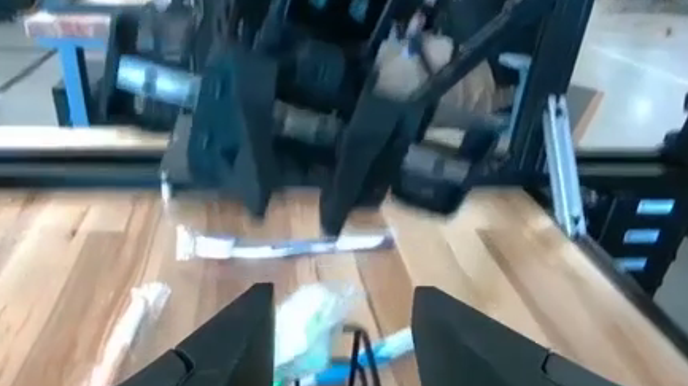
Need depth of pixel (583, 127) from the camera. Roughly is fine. around 308 centimeters
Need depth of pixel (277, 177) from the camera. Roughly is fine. around 18 centimeters
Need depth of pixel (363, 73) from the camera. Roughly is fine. around 25 centimeters
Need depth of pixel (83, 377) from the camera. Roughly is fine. around 33 centimeters
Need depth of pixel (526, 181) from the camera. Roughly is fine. around 63 centimeters
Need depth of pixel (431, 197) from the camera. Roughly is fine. around 27 centimeters
